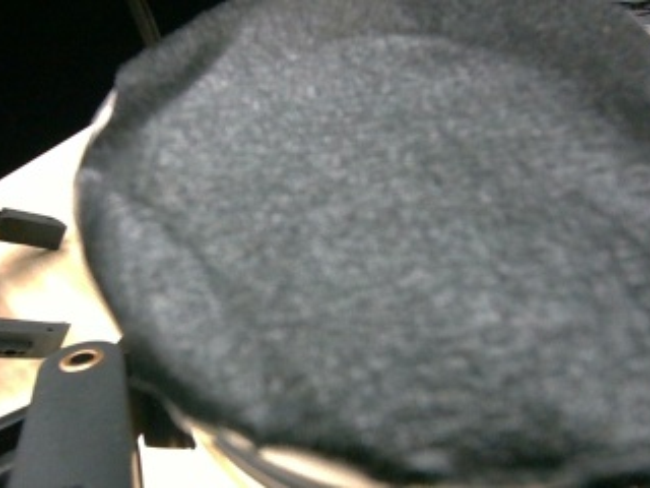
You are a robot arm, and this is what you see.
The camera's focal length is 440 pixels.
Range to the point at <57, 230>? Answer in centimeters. roughly 31.2 centimeters
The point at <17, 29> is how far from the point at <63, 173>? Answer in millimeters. roughly 875 millimeters
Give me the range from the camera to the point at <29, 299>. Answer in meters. roughly 0.292 meters
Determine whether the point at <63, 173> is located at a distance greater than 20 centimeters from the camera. yes
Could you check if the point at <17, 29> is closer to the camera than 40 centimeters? no
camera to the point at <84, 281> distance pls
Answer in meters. roughly 0.295 meters
